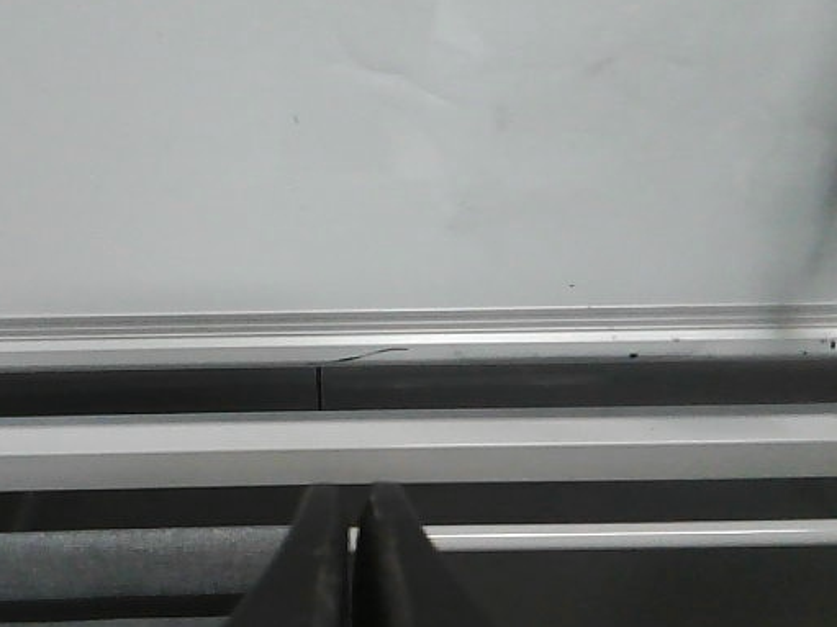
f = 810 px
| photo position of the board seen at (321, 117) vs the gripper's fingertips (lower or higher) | higher |
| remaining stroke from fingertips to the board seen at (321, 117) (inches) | 4.8 |
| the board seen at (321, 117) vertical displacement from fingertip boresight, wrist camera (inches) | up by 1.8 |
